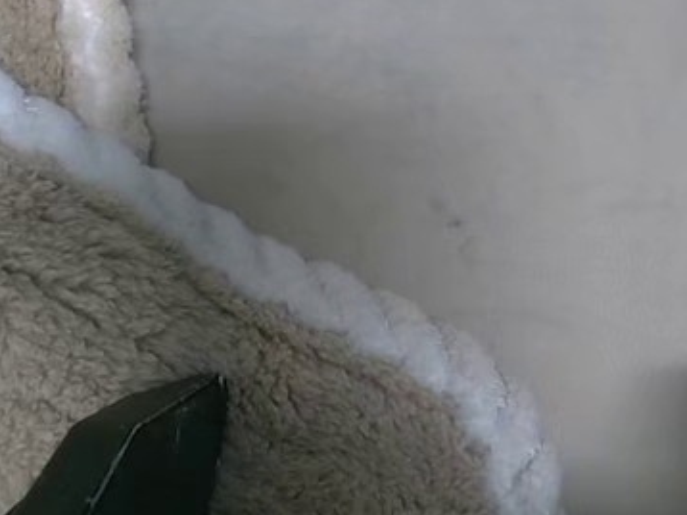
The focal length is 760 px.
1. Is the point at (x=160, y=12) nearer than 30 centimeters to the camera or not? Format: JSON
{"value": true}
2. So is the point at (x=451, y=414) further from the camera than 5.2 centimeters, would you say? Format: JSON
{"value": true}
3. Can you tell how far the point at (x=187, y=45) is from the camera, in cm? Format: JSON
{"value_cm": 11.3}
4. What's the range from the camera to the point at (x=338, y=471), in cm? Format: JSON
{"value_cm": 9.1}
